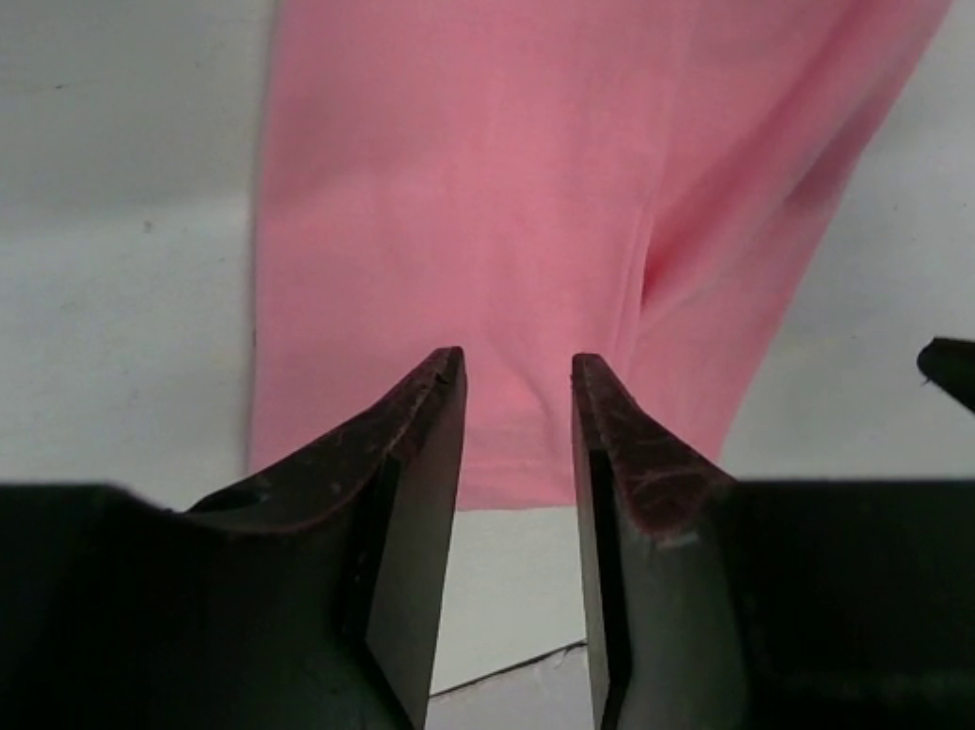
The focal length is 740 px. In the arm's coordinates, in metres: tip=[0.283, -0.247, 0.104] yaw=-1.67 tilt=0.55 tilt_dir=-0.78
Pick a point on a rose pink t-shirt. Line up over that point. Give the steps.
Rose pink t-shirt: pixel (520, 145)
Going straight down, the gripper lands at: (424, 221)
Gap right in the image ≈ 0.030 m
Gap up in the image ≈ 0.020 m
Image right, in the arm's axes = (cos(yaw), sin(yaw)) = (cos(-1.67), sin(-1.67)) = (-0.099, -0.995)
Image up, in the arm's axes = (-sin(yaw), cos(yaw)) = (0.995, -0.099)
Move = gap right × image right + gap up × image up = 0.030 × (-0.099, -0.995) + 0.020 × (0.995, -0.099) = (0.017, -0.032) m
New position = tip + move = (0.283, -0.247) + (0.017, -0.032) = (0.300, -0.279) m
Length of the move = √(0.017² + (-0.032)²) = 0.036 m
Lined up before moving (within 0.02 m)? 0.036 ≥ 0.02, so no
